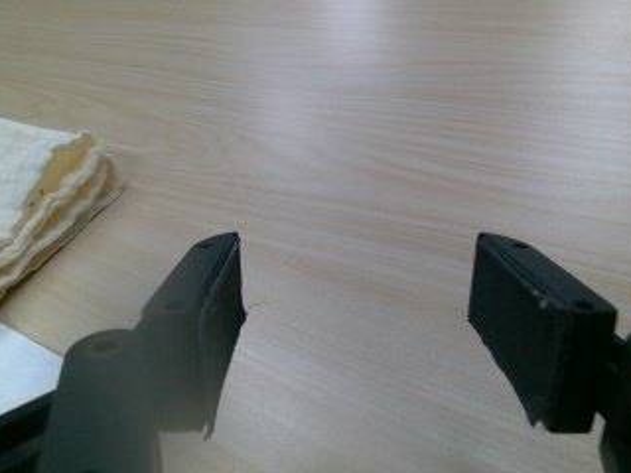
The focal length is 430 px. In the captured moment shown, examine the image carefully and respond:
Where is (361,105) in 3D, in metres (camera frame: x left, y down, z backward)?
(-0.029, -0.081, -0.263)

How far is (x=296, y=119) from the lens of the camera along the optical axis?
0.26 meters

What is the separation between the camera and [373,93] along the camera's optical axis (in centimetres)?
27.0

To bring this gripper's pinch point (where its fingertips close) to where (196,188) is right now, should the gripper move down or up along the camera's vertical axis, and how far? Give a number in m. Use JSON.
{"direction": "up", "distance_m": 0.033}

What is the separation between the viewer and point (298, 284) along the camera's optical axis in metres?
0.18

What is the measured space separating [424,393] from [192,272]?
0.10 metres

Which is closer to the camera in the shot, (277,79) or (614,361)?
(614,361)

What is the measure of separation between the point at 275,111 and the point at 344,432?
0.20 meters

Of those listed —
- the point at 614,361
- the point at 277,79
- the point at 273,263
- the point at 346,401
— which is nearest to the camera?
the point at 614,361

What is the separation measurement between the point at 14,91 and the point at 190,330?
15.76 inches

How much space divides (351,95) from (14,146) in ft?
0.65

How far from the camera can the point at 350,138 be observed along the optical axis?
24.2 cm

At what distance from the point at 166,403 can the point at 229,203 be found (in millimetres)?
159

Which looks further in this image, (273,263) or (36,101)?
(36,101)

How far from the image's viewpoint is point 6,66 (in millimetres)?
404

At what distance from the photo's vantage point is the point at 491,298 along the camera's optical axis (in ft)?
0.28

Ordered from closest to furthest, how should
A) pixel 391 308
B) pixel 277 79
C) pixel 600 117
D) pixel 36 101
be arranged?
pixel 391 308, pixel 600 117, pixel 277 79, pixel 36 101

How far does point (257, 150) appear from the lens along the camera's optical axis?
0.25 m

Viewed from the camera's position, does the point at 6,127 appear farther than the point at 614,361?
Yes

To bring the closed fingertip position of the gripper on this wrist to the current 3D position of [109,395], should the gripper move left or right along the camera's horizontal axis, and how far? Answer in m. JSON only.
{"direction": "left", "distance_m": 0.037}

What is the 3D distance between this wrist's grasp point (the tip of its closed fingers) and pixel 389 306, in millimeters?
61

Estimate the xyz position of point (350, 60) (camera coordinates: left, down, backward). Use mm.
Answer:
(-25, -126, -304)

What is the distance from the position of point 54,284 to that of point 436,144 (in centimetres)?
20.3

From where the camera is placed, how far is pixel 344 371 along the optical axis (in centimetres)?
15.2

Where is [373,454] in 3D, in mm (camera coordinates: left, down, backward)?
(-18, 67, -132)

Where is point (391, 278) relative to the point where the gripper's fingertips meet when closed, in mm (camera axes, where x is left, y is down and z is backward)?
(-21, 11, -62)

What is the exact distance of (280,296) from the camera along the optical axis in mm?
178
